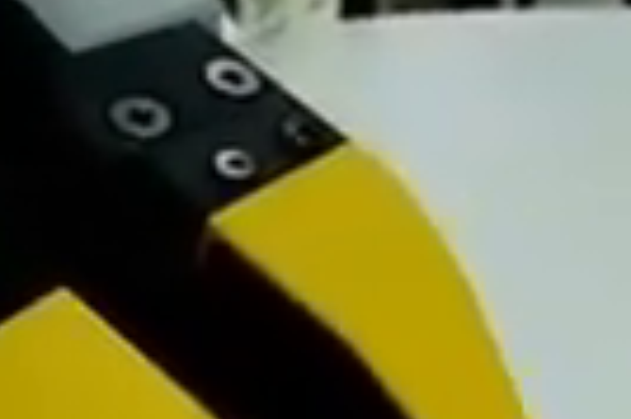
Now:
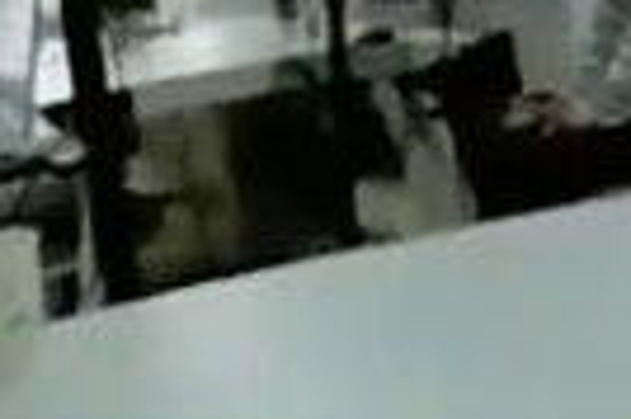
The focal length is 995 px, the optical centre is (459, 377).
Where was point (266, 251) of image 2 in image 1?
hidden
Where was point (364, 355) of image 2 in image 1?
out of view
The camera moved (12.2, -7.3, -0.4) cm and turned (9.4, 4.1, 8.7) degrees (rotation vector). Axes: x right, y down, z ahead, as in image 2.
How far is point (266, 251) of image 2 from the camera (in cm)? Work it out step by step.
Same point in image 1: hidden, so can't triangulate
Depth by eye ~ 274.1 cm
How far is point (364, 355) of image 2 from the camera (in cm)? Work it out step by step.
Same point in image 1: out of view, so can't triangulate
Depth by eye ~ 57.8 cm
